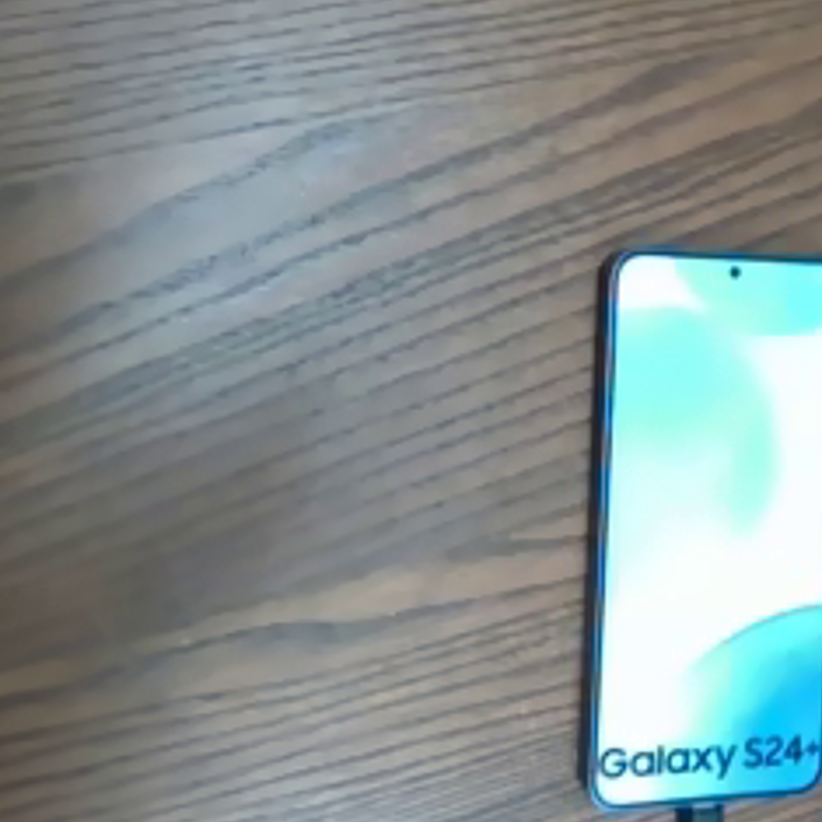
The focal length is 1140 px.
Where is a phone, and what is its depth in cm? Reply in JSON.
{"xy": [725, 327], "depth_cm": 32.1}
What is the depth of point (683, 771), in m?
0.324
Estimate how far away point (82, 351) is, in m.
0.286
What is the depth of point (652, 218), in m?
0.323
